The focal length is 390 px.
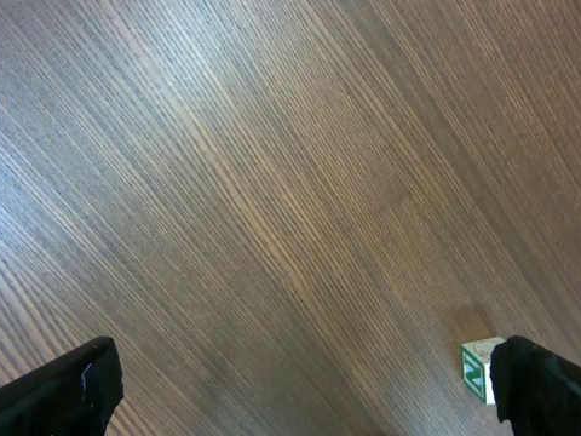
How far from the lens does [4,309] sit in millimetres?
237

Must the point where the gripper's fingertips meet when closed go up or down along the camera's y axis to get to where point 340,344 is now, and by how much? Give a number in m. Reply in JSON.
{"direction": "down", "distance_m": 0.050}

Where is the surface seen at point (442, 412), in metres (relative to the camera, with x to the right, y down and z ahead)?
(0.109, 0.139, 0.273)

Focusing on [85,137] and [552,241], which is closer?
[85,137]

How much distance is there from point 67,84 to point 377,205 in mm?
193

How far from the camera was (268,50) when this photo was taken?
233mm

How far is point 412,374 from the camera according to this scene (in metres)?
0.267

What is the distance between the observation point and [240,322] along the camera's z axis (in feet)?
0.823

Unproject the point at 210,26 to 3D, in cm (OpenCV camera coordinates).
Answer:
(-4.6, -11.0, 22.8)

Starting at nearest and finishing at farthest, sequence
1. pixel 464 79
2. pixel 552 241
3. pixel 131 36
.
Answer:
pixel 131 36
pixel 464 79
pixel 552 241

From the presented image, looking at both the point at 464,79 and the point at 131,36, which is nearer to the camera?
the point at 131,36

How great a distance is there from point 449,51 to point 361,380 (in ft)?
0.734

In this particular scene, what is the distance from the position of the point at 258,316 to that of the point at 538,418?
0.619 ft

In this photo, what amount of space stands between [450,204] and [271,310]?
0.448ft

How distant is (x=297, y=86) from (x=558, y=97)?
178mm

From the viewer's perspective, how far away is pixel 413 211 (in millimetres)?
253

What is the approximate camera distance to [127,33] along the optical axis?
0.737ft

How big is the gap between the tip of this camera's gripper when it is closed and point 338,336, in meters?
0.172

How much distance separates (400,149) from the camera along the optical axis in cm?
24.7

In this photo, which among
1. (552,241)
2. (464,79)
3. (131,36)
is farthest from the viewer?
(552,241)

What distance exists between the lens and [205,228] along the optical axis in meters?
0.242

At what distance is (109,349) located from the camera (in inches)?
3.66

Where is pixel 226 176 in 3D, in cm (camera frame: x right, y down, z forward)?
(-3.8, -2.5, 23.9)

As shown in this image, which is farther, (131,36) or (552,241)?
(552,241)

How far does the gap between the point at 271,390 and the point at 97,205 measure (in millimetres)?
159

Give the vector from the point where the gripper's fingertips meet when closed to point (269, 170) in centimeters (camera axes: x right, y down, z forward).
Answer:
(-1.7, -6.3, 14.6)

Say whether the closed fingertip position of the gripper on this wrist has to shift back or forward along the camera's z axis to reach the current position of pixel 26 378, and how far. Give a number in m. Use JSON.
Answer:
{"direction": "back", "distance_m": 0.021}
